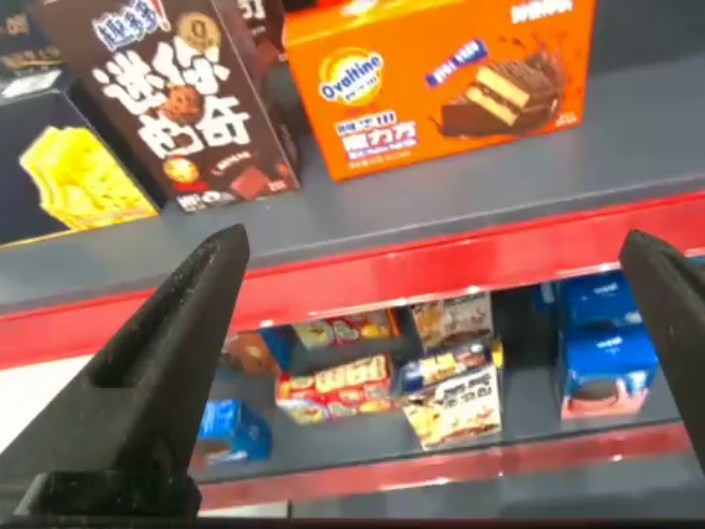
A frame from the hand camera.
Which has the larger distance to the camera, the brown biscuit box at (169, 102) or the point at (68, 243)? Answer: Farther: the point at (68, 243)
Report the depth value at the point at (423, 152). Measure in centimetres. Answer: Somewhere near 32.2 cm.
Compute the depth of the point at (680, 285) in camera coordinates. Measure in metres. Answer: 0.094 m, roughly.
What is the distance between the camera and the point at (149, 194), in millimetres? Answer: 355 mm, roughly.
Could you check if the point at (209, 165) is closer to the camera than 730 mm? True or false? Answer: true
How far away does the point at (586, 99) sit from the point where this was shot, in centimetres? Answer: I'd say 33.0 cm.
